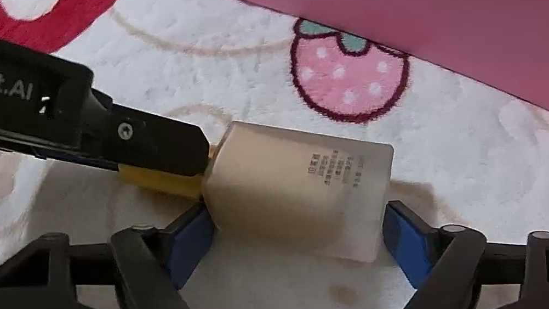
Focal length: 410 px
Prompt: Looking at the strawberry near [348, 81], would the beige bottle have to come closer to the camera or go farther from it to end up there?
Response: Farther

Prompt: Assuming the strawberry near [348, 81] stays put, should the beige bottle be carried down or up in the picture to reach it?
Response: Up

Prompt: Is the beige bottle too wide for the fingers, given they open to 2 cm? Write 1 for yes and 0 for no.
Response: 1

